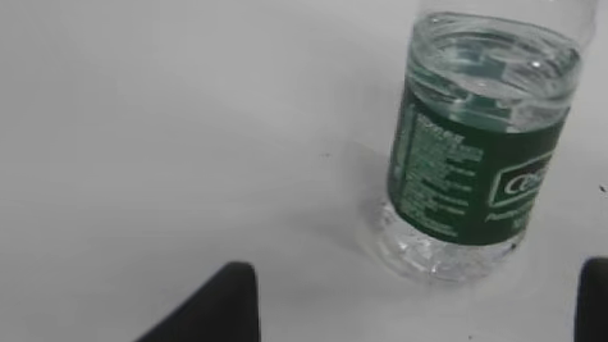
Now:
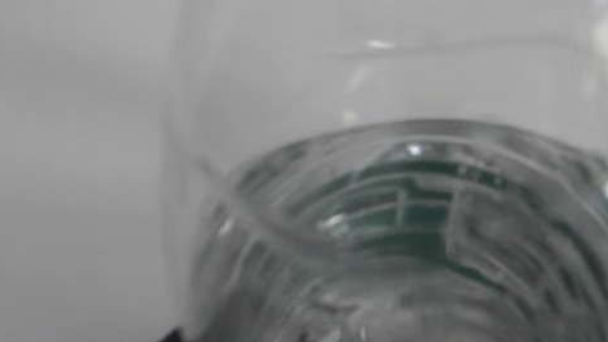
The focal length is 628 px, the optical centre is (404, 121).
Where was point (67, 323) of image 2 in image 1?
[290, 124]
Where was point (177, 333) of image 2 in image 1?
on the gripper
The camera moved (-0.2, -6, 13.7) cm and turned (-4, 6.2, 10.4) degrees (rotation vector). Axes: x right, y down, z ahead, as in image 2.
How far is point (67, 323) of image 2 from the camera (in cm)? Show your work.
In image 1: (290, 124)
Lens distortion: small
Corrected for the turn = (290, 124) rotated by (4, -6.2, -10.4) degrees = (217, 107)
Shift in y = 107 - 323 = -216 px
Pixels from centre = 107 - 121 = -14 px
Depth = (focal length * move down - pixels from centre * move ahead) / shift = (628 * (-6) - (-14) * 13.7) / (-216) = (-3768 - (-191.8)) / (-216) = -3576.2 / (-216) = 16.6 cm
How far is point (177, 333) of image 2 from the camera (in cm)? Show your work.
In image 1: it moves with the camera, so can't triangulate
Estimated depth: about 9.2 cm
